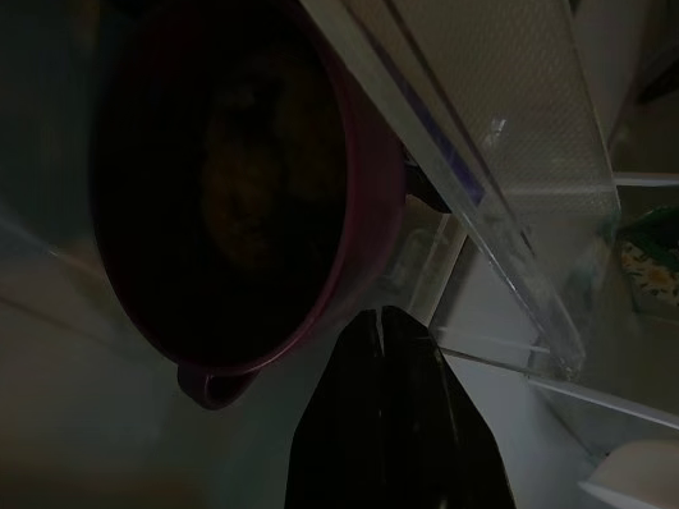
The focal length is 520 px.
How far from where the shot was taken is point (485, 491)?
62mm

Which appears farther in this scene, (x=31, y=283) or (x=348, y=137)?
(x=31, y=283)

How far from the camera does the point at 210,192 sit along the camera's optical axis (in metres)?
0.223

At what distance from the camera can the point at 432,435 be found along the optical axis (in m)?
0.067

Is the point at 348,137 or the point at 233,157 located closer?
the point at 348,137

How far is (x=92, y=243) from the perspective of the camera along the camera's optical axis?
0.211 metres

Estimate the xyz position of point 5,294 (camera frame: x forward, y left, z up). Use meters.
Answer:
(0.187, 0.119, -0.014)

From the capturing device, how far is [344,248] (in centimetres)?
13.8

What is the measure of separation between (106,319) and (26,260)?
0.038m

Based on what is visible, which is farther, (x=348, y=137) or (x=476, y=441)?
(x=348, y=137)

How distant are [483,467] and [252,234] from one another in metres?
0.172

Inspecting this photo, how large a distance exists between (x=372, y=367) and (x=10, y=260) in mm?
164

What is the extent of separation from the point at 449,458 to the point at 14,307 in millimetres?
181

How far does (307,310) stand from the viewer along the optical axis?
0.692 ft

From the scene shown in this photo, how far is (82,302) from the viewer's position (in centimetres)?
20.7

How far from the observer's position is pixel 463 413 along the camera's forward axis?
2.79 inches

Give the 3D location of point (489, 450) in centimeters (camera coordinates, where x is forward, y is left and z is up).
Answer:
(6.7, -2.0, -2.6)
